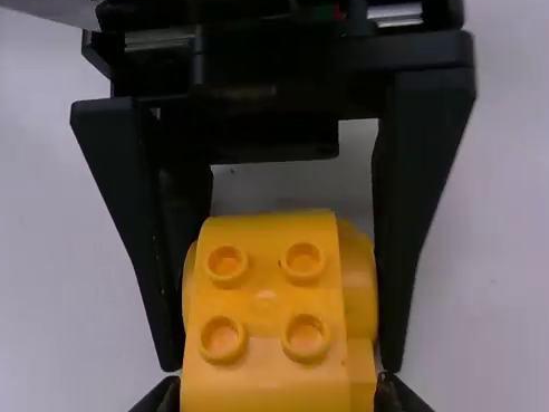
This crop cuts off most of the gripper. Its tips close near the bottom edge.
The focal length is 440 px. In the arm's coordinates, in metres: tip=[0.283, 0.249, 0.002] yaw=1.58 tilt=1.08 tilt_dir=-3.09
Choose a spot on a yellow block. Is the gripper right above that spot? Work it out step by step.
Yellow block: at (278, 386)
Going straight down, the gripper lands at: (281, 398)
Error right in the image ≈ 0.000 m
Error up in the image ≈ -0.001 m
Image right, in the arm's axes = (cos(yaw), sin(yaw)) = (cos(1.58), sin(1.58)) = (-0.009, 1.000)
Image up, in the arm's axes = (-sin(yaw), cos(yaw)) = (-1.000, -0.009)
Move = error right × image right + error up × image up = 0.000 × (-0.009, 1.000) + (-0.001) × (-1.000, -0.009) = (0.001, 0.000) m
Goal = tip + move = (0.283, 0.249) + (0.001, 0.000) = (0.284, 0.249) m
Distance to move = √(0.001² + 0.000²) = 0.001 m
Lined up (within 0.02 m)? 0.001 < 0.02, so yes
